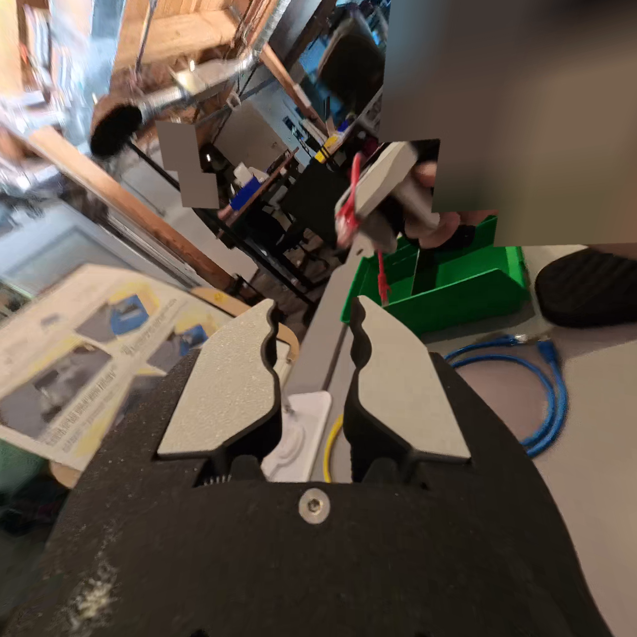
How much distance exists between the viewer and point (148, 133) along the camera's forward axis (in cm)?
457.4

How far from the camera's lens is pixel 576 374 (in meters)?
0.30

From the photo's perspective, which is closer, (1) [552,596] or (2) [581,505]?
(1) [552,596]

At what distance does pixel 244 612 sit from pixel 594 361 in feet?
1.35

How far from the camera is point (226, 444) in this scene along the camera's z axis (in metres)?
0.06

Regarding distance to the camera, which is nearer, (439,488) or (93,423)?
(439,488)

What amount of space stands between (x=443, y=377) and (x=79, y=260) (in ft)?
14.97

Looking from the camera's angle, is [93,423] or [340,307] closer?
[93,423]

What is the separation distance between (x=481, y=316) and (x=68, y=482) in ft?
1.96

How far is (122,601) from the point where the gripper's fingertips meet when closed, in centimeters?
11.9

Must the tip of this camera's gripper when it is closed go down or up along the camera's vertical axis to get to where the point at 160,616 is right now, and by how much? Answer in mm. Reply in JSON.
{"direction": "down", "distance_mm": 50}

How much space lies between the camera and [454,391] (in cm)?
7.8

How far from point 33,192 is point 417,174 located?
11.898ft

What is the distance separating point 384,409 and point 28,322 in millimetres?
585

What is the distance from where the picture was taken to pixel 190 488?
0.180 ft

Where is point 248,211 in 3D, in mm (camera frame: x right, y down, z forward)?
(-645, -996, 2480)

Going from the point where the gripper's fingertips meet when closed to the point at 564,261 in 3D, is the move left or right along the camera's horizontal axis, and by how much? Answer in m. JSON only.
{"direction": "right", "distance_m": 0.348}

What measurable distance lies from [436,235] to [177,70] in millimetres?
6602

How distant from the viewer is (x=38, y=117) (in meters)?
2.10

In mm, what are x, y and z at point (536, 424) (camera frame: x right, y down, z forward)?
(244, 118, 299)

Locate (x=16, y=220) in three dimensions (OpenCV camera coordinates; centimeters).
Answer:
(-339.8, -110.3, 300.6)

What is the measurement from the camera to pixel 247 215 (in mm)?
2609

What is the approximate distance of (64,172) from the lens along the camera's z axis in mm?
2438

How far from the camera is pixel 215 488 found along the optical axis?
0.05 m

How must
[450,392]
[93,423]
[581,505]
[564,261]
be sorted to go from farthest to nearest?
[564,261], [93,423], [581,505], [450,392]

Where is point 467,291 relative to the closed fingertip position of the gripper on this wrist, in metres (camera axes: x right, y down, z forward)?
(0.215, -0.030, 0.240)

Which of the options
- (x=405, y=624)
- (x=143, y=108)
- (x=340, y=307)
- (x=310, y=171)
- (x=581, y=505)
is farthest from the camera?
(x=143, y=108)
